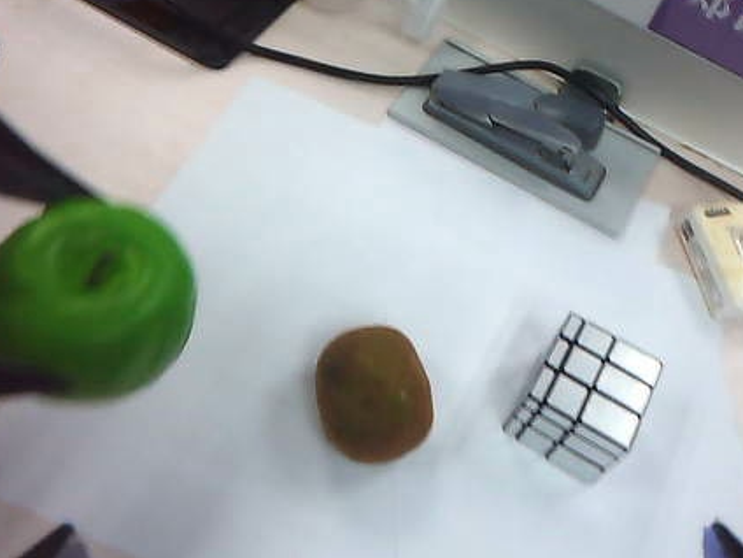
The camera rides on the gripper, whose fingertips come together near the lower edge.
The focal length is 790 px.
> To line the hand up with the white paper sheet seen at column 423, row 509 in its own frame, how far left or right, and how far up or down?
It's 0.02 m left and 0.27 m down in the gripper's frame.
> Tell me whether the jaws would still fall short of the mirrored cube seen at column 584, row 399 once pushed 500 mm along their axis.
no
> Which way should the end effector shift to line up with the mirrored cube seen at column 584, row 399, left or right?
Hmm, right.
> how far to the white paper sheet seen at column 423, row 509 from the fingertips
roughly 0.34 m
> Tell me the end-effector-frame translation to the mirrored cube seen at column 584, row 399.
The TCP reaches the mirrored cube seen at column 584, row 399 after a tool-frame translation of 0.06 m right, 0.21 m down and 0.24 m forward.
